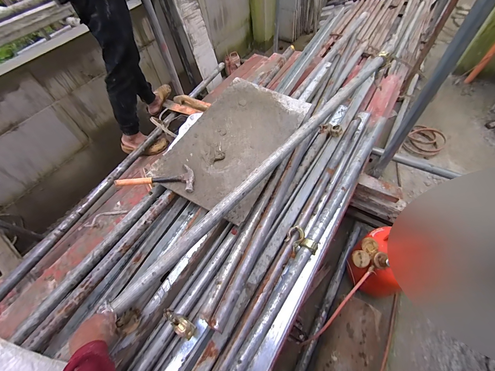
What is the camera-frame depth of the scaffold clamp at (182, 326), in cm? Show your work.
Edge pixels: (164, 311), (194, 335)
Real size across the line of sight ≈ 12.6 cm
Apparent size = √((194 − 164)² + (335 − 311)²) = 38 px
Focal length ≈ 230 px
Depth = focal length × real size ÷ apparent size = 230 × 12.6 ÷ 38 = 76.3 cm
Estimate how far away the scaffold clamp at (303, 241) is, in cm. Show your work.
Edge pixels: (285, 241), (316, 241)
Real size across the line of sight ≈ 12.2 cm
Apparent size = 316 − 285 = 31 px
Depth = focal length × real size ÷ apparent size = 230 × 12.2 ÷ 31 = 90.5 cm
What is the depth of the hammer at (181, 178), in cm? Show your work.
Edge pixels: (114, 181), (193, 187)
Real size across the line of sight ≈ 32.5 cm
Apparent size = √((193 − 114)² + (187 − 181)²) = 79 px
Depth = focal length × real size ÷ apparent size = 230 × 32.5 ÷ 79 = 94.6 cm
